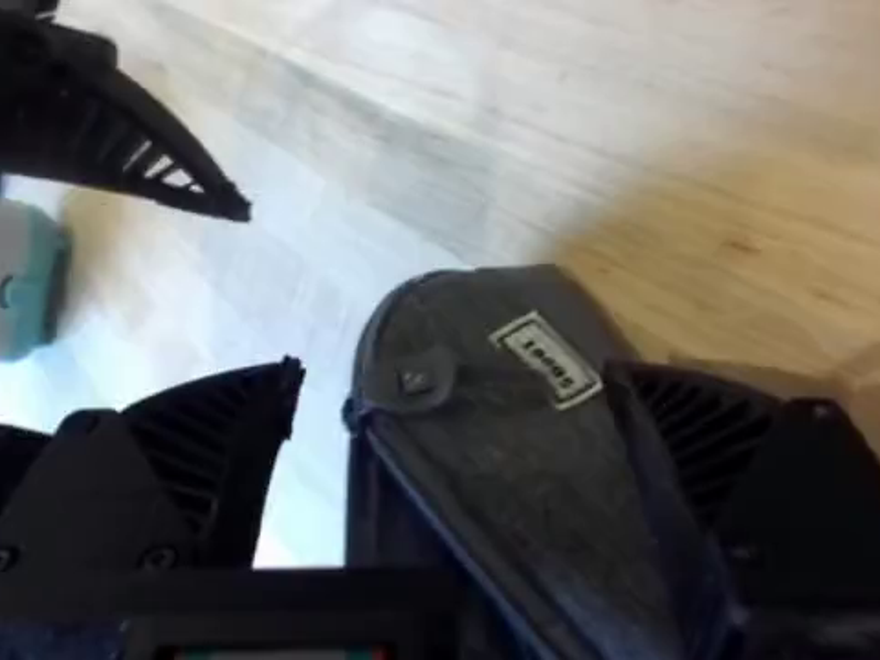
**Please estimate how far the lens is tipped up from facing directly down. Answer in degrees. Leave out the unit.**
39

